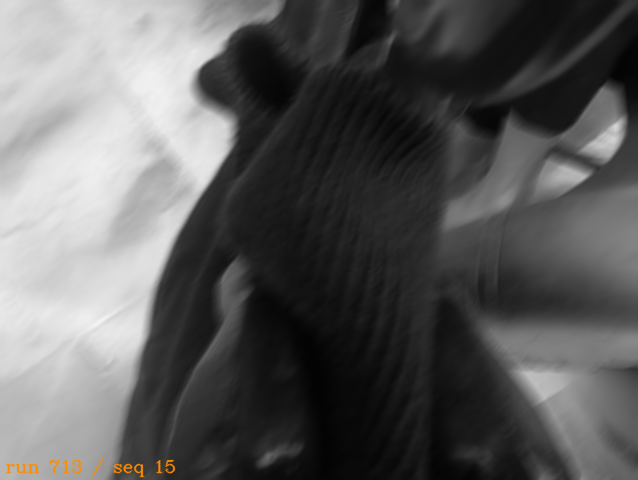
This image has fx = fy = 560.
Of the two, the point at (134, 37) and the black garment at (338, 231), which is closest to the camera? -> the black garment at (338, 231)
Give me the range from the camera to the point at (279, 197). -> 0.065m
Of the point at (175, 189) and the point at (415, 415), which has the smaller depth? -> the point at (415, 415)
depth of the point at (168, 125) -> 0.947m
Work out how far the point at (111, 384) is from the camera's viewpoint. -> 0.755m
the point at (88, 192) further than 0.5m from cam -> yes
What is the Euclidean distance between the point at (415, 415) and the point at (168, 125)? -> 0.952m
